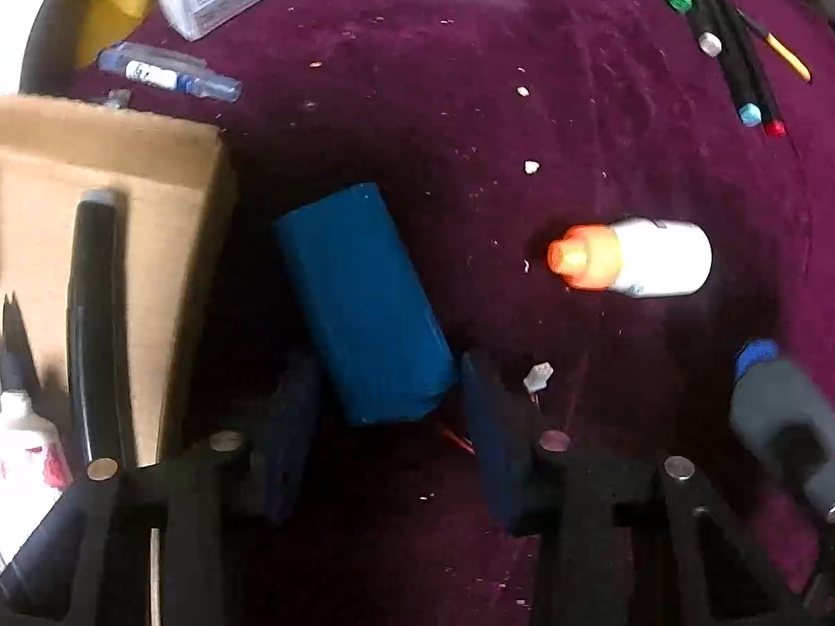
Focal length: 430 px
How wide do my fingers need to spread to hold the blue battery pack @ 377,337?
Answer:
I'd say 3.4 centimeters.
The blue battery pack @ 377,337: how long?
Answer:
around 6.8 centimeters
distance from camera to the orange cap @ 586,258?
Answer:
I'd estimate 12.3 centimeters.
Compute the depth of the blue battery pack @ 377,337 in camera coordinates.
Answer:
Approximately 11.5 centimeters.
